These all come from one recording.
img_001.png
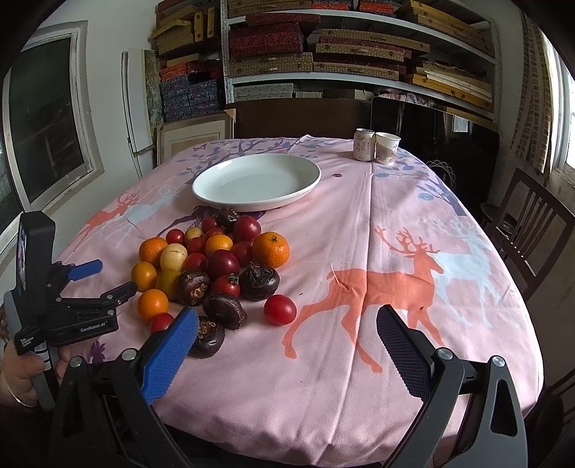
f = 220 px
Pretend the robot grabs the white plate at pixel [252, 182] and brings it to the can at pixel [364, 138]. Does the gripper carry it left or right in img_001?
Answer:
Right
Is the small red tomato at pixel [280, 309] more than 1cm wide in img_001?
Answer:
Yes
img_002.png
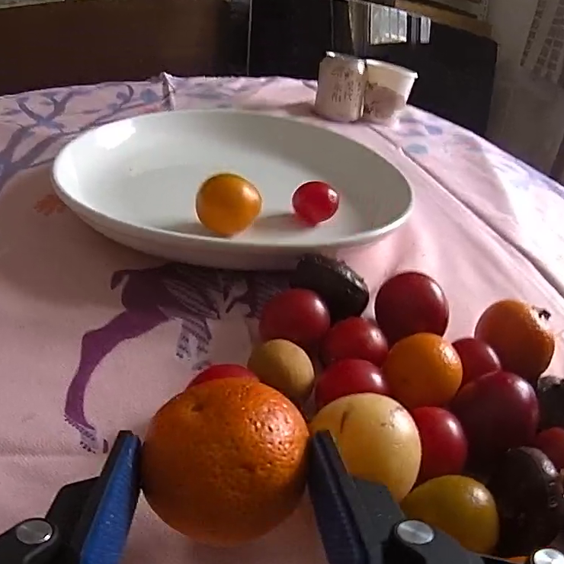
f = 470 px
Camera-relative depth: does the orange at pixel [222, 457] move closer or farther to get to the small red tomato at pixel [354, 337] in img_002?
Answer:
Farther
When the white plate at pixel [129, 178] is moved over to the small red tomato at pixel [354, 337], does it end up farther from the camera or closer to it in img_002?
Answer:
Closer
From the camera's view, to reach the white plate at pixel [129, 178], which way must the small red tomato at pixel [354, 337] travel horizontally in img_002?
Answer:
Left
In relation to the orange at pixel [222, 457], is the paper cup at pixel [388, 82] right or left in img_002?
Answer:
Right
